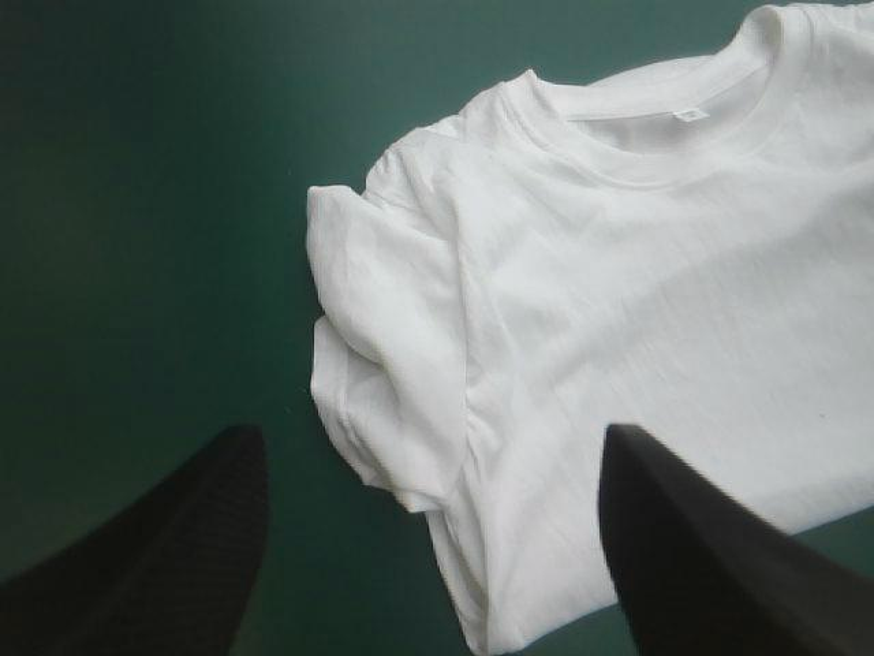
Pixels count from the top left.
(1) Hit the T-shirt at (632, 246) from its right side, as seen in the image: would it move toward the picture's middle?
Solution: yes
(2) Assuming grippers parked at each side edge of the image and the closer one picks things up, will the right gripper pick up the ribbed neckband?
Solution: yes
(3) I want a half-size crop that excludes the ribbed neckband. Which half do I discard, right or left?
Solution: right
